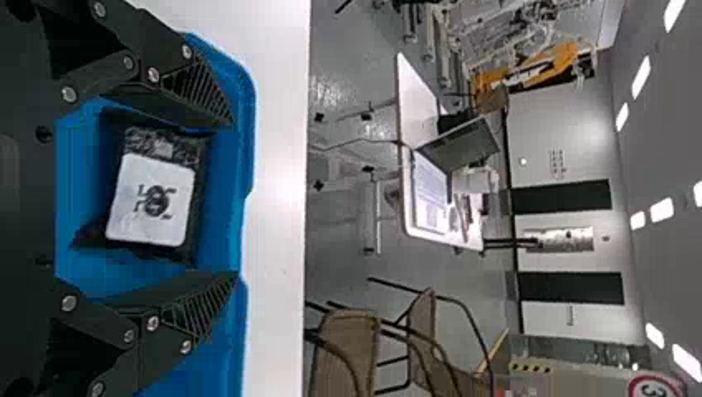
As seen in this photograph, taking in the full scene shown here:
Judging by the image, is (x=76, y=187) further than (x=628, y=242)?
No

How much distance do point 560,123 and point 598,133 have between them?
26.28 inches

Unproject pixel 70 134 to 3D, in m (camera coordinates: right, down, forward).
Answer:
(-0.216, -0.047, 0.270)

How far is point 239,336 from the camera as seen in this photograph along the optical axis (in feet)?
0.998

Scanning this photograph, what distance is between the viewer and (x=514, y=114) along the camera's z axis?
24.084 feet

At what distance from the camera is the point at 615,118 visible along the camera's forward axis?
21.410ft

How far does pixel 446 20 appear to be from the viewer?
14.698 ft

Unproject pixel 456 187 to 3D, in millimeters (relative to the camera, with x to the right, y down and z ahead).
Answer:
(422, -40, 1514)

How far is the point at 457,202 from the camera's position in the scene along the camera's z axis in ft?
5.064

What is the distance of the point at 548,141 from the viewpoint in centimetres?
701.6

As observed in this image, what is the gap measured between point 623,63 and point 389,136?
5861mm

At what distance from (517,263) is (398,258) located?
5.486 m

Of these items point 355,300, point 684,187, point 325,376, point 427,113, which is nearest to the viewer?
point 325,376

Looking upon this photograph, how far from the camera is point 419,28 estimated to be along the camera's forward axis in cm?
372.6

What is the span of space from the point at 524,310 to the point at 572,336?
915 millimetres

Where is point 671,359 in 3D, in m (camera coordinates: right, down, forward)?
(4.691, 2.424, 5.315)

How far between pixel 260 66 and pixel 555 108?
7.796 m

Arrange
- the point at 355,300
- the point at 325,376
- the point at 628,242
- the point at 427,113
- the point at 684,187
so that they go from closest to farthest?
1. the point at 325,376
2. the point at 427,113
3. the point at 355,300
4. the point at 684,187
5. the point at 628,242

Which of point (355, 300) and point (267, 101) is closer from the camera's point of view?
point (267, 101)

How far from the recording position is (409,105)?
3.879 feet

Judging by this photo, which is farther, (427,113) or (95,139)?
(427,113)

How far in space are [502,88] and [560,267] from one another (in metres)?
4.329

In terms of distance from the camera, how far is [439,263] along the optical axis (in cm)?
361.0
